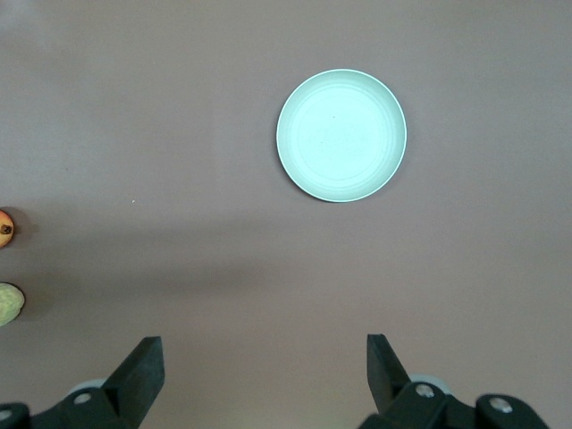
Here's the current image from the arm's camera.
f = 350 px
Q: Distance from the surface at 67,147 to the green plate at 341,134?
A: 0.491 metres
Q: Need to know the nearer one: the green plate at 341,134 or the surface at 96,400.
A: the surface at 96,400
Q: How far does the camera sit from the surface at 54,96?
A: 0.602 metres
Q: What's the depth of the surface at 250,150 in this frame?
A: 0.620 metres
